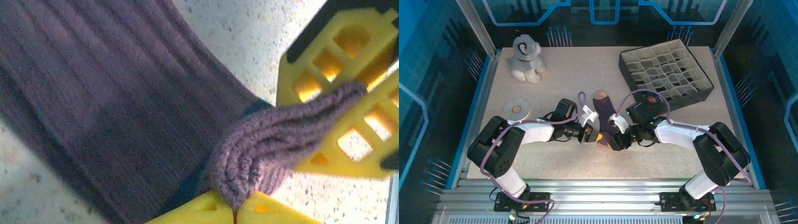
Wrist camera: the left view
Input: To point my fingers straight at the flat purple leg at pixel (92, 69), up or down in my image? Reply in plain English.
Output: To line up on the flat purple leg at pixel (92, 69), the camera view shows the gripper should go up.
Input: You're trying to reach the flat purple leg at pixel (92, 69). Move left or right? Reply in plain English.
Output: The side of the gripper that the flat purple leg at pixel (92, 69) is on is the left.
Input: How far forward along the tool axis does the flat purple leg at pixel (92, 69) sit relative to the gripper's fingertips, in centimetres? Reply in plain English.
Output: Measured along the approach axis, the fingertips are short of the flat purple leg at pixel (92, 69) by 5.2 centimeters.
